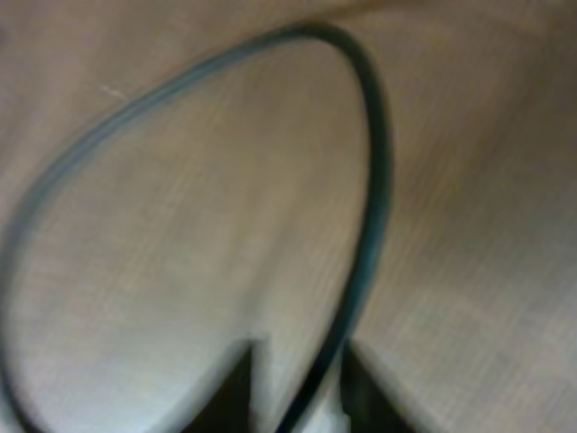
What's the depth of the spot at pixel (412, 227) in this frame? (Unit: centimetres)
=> Estimated at 15 centimetres.
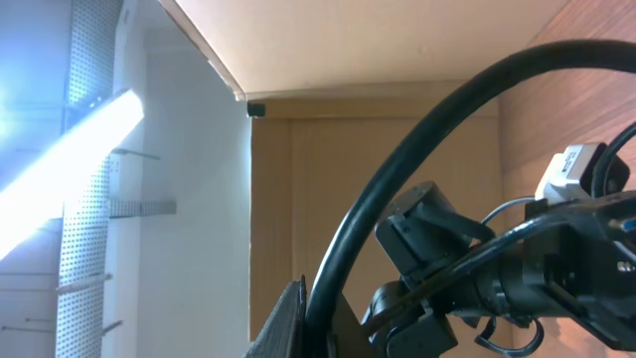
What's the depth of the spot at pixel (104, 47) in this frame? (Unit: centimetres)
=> Estimated at 241 centimetres.
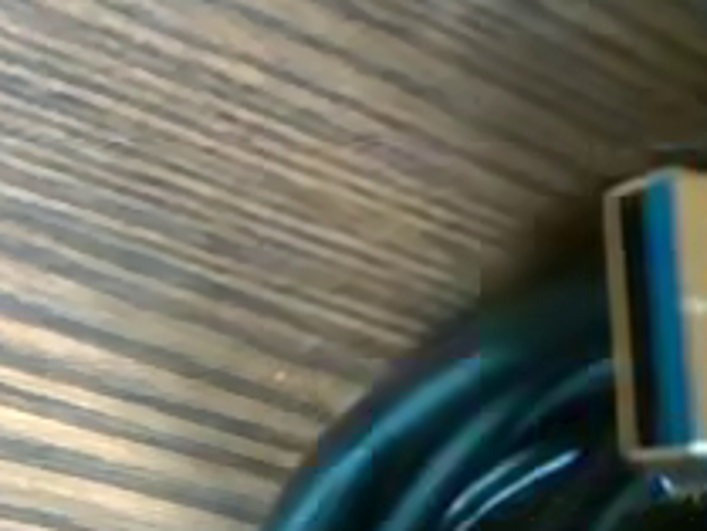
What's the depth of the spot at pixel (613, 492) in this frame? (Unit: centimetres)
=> Estimated at 9 centimetres.
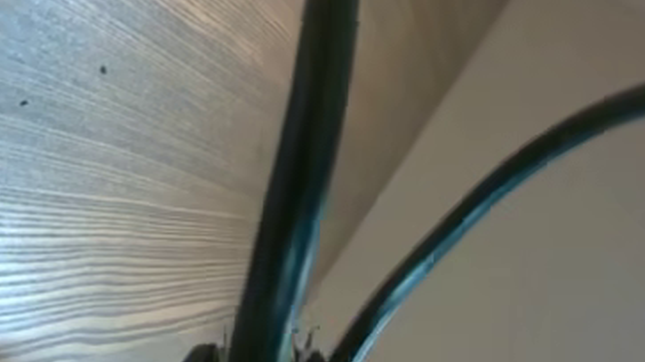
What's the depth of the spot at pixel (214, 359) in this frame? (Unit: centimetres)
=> Estimated at 8 centimetres.
